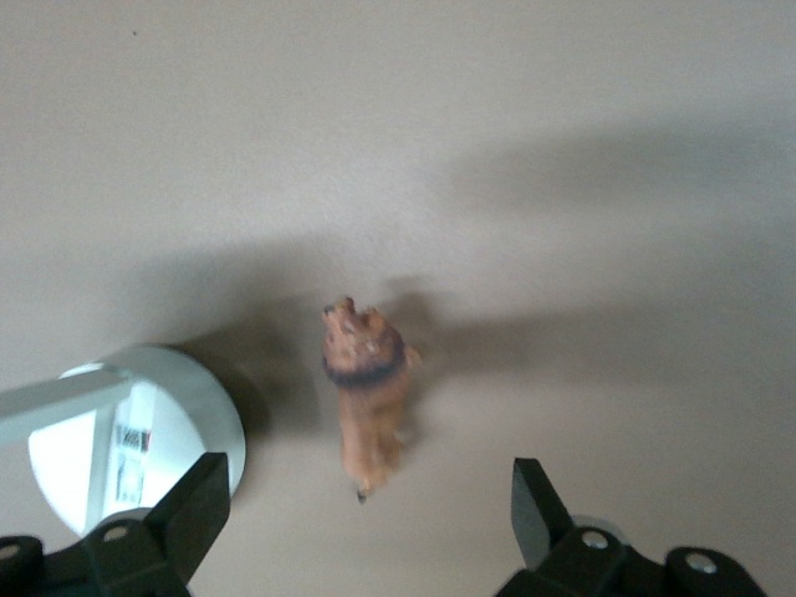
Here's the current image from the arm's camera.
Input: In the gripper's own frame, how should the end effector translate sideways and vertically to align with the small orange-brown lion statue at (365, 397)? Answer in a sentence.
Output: Aligning the claw with the small orange-brown lion statue at (365, 397) in the gripper's frame takes 0.5 centimeters left and 2.1 centimeters up.
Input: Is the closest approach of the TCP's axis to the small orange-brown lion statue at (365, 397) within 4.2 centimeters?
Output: Yes.
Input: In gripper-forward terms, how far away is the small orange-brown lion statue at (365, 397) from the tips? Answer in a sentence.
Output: The gripper's remaining advance to be level with the small orange-brown lion statue at (365, 397) is 3.7 centimeters.
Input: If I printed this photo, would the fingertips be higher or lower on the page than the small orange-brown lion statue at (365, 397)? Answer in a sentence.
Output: In the photo, the fingertips appear lower than the small orange-brown lion statue at (365, 397).
